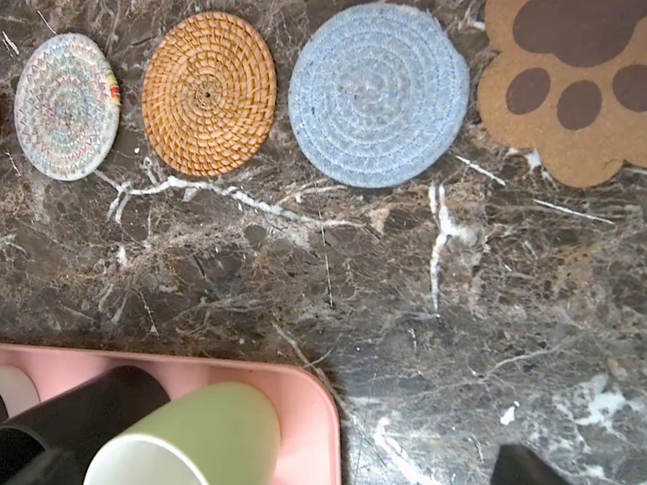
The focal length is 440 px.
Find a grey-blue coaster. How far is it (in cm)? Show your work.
Location: (379, 80)
Endpoints: (325, 22), (426, 168)
Apparent size = √((426 - 325)² + (168 - 22)²) = 178 px
Actual size ≈ 10.6 cm
Distance = focal length · actual size / apparent size = 440 · 10.6 / 178 = 26.2 cm
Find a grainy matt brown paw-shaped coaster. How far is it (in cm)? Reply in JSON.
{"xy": [616, 42], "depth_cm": 22.3}
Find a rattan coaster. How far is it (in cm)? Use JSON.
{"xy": [211, 80], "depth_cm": 30.3}
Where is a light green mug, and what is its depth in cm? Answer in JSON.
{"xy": [176, 481], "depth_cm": 25.8}
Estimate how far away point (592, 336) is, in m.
0.235
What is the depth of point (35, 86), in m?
0.353
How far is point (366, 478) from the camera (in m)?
0.278
